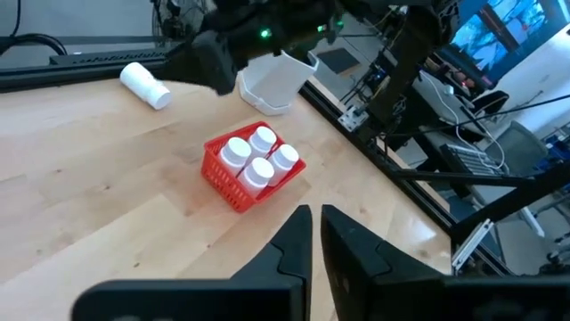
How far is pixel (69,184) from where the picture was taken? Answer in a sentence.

The image puts pixel (69,184) at a depth of 12.5 inches.

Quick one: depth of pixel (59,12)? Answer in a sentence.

Pixel (59,12) has a depth from the camera of 69.4 inches.

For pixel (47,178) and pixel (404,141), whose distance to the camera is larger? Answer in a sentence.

Depth comparison of pixel (47,178) and pixel (404,141): the farther is pixel (404,141).

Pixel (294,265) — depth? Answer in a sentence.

From the viewpoint of this photo, pixel (294,265) is 2.5 inches away.

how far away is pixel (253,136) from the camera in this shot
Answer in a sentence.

Measured from the camera, pixel (253,136) is 18.0 inches away.

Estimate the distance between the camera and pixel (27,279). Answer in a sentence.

The distance between the lens and pixel (27,279) is 9.8 inches.

